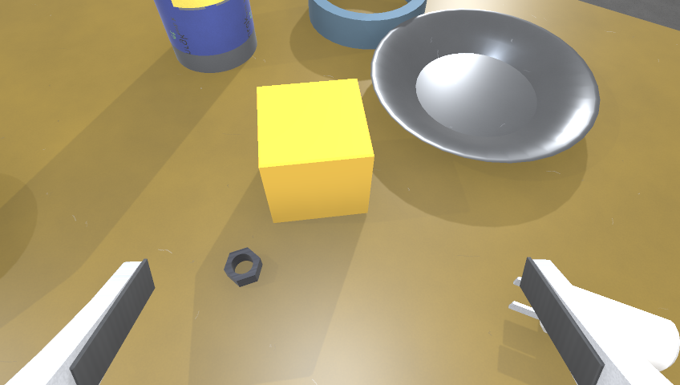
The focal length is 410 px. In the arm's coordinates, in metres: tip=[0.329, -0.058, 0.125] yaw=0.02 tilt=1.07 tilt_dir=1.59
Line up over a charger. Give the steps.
Charger: pixel (631, 326)
Where the gripper would land if lowered vertically: (337, 365)
Offset right in the image ≈ 0.123 m
Offset up in the image ≈ 0.011 m
Image right, in the arm's axes = (cos(yaw), sin(yaw)) = (cos(0.02), sin(0.02)) = (1.000, 0.020)
Image up, in the arm's axes = (-sin(yaw), cos(yaw)) = (-0.020, 1.000)
Move = offset right * image right + offset up * image up = 0.123 * (1.000, 0.020) + 0.011 * (-0.020, 1.000) = (0.123, 0.013) m
Target = tip + move = (0.329, -0.058) + (0.123, 0.013) = (0.452, -0.045) m
Distance to move = sqrt(0.123^2 + 0.013^2) = 0.124 m
Lined up before moving (within 0.02 m)? 0.124 >= 0.02, so no
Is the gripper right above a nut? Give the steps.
Nut: pixel (237, 259)
Where the gripper would land if lowered vertically: (337, 365)
Offset right in the image ≈ -0.051 m
Offset up in the image ≈ 0.051 m
Image right, in the arm's axes = (cos(yaw), sin(yaw)) = (cos(0.02), sin(0.02)) = (1.000, 0.020)
Image up, in the arm's axes = (-sin(yaw), cos(yaw)) = (-0.020, 1.000)
Move = offset right * image right + offset up * image up = -0.051 * (1.000, 0.020) + 0.051 * (-0.020, 1.000) = (-0.052, 0.050) m
Target = tip + move = (0.329, -0.058) + (-0.052, 0.050) = (0.277, -0.008) m
Distance to move = sqrt((-0.052)^2 + 0.050^2) = 0.072 m
Lined up (within 0.02 m)? 0.072 >= 0.02, so no
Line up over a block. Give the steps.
Block: pixel (313, 150)
Where the gripper would land if lowered vertically: (337, 365)
Offset right in the image ≈ -0.010 m
Offset up in the image ≈ 0.083 m
Image right, in the arm's axes = (cos(yaw), sin(yaw)) = (cos(0.02), sin(0.02)) = (1.000, 0.020)
Image up, in the arm's axes = (-sin(yaw), cos(yaw)) = (-0.020, 1.000)
Move = offset right * image right + offset up * image up = -0.010 * (1.000, 0.020) + 0.083 * (-0.020, 1.000) = (-0.012, 0.083) m
Target = tip + move = (0.329, -0.058) + (-0.012, 0.083) = (0.317, 0.025) m
Distance to move = sqrt((-0.012)^2 + 0.083^2) = 0.084 m
Lined up before moving (within 0.02 m)? 0.084 >= 0.02, so no
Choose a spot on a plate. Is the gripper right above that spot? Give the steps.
Plate: pixel (485, 85)
Where the gripper would land if lowered vertically: (337, 365)
Offset right in the image ≈ 0.102 m
Offset up in the image ≈ 0.180 m
Image right, in the arm's axes = (cos(yaw), sin(yaw)) = (cos(0.02), sin(0.02)) = (1.000, 0.020)
Image up, in the arm's axes = (-sin(yaw), cos(yaw)) = (-0.020, 1.000)
Move = offset right * image right + offset up * image up = 0.102 * (1.000, 0.020) + 0.180 * (-0.020, 1.000) = (0.098, 0.182) m
Target = tip + move = (0.329, -0.058) + (0.098, 0.182) = (0.427, 0.124) m
Distance to move = sqrt(0.098^2 + 0.182^2) = 0.207 m
Lined up (within 0.02 m)? 0.207 >= 0.02, so no
